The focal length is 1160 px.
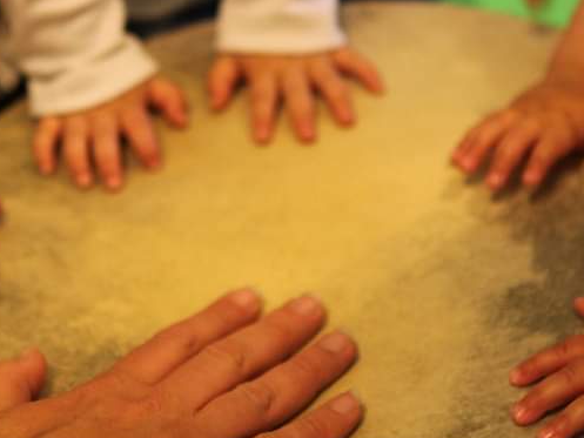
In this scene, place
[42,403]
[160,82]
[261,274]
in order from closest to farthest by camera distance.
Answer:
[42,403] < [261,274] < [160,82]

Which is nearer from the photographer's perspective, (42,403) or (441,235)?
(42,403)

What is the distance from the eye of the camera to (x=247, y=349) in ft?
2.47

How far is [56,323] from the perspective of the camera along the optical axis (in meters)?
0.81

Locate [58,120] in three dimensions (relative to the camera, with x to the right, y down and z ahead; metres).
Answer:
(-0.20, -0.08, 0.96)

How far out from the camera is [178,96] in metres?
0.98

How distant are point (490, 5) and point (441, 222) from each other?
0.74 m

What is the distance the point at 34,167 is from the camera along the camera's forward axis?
3.07ft

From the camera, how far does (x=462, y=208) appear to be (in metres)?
0.86

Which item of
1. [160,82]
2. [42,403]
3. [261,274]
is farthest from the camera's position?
[160,82]

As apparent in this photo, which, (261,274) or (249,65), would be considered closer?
(261,274)

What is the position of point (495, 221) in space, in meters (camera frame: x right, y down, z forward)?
(0.15, 0.00, 0.85)

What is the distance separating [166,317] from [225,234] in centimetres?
9

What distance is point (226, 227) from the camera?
869 mm

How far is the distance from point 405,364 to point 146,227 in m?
0.24

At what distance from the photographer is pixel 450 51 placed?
100 centimetres

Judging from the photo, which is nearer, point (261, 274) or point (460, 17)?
point (261, 274)

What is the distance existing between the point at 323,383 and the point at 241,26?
398 millimetres

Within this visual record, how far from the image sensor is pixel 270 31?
102 centimetres

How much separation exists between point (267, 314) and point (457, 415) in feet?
0.51

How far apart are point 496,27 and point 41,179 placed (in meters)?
0.41

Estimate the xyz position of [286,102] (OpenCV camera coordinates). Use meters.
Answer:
(-0.01, -0.10, 0.97)

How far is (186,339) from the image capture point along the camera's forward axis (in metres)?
0.76
